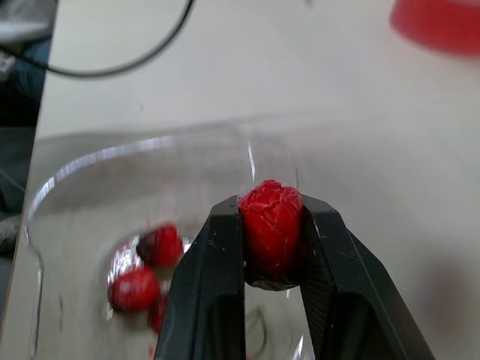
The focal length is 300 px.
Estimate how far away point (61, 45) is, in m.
0.38
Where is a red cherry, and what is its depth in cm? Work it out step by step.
Pixel: (133, 292)
Opposite edges: (109, 302), (157, 282)
Size in pixels = √((157 - 109)² + (302 - 282)²) = 52 px
Actual size ≈ 3.1 cm
Depth = focal length × actual size / size in pixels = 300 × 3.1 / 52 = 17.9 cm
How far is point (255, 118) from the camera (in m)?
0.31
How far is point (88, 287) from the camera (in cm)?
20.1
